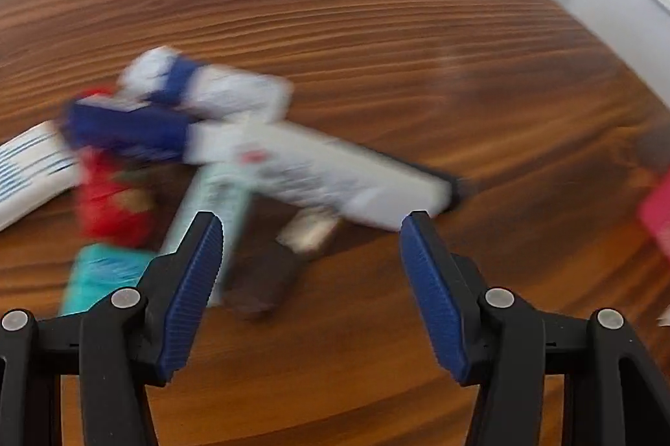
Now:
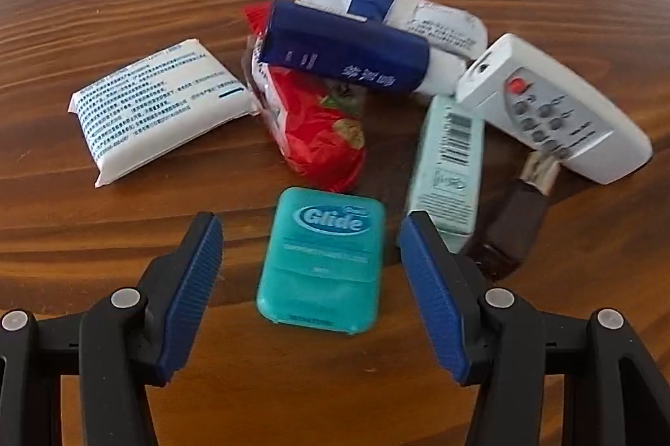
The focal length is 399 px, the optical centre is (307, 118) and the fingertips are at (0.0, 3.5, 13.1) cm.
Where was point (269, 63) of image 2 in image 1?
[79, 145]
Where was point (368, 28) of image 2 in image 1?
[143, 113]
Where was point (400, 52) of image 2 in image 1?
[169, 131]
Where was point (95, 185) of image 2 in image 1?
out of view
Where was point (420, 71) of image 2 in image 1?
[186, 145]
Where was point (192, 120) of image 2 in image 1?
[35, 192]
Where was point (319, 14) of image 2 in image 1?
[100, 109]
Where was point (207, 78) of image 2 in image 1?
[47, 157]
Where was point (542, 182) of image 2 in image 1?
[302, 240]
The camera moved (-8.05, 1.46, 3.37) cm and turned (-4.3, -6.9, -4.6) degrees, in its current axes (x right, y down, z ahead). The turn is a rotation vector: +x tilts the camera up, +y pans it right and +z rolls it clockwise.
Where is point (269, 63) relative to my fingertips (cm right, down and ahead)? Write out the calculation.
Match in image 1: (79, 145)
Lens distortion: too large to triangulate
Depth by eye ≈ 16.2 cm
Right of the camera = (x - centre x) × depth / focal length = (269 - 307) × 16.2 / 399 = -1.5 cm
Down from the camera = (y - centre y) × depth / focal length = (63 - 118) × 16.2 / 399 = -2.2 cm
From the fingertips = (right, down, depth) - fingertips = (-1.5, -2.2, 16.2) - (0.0, 3.5, 13.1) = (-1.5, -5.7, 3.1) cm
Is that point where the fingertips would close? no
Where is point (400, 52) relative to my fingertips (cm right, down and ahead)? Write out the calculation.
Match in image 1: (169, 131)
Lens distortion: small
With the camera's turn undone = (169, 131) rotated by (4.3, 6.9, 4.6) degrees = (221, 92)
Parallax in x = 221 - 400 = -179 px
Pixels from centre = 221 - 307 = -86 px
Depth = (focal length × move right - pixels from centre × move ahead) / parallax = (399 × (-8.05) - (-86) × 3.37) / (-179) = (-3211.95 - (-289.82)) / (-179) = -2922.13 / (-179) = 16.3 cm
Right of the camera = (x - centre x) × depth / focal length = (400 - 307) × 16.3 / 399 = 3.8 cm
Down from the camera = (y - centre y) × depth / focal length = (52 - 118) × 16.3 / 399 = -2.7 cm
From the fingertips = (right, down, depth) - fingertips = (3.8, -2.7, 16.3) - (0.0, 3.5, 13.1) = (3.8, -6.2, 3.2) cm
Is that point where the fingertips would close? no
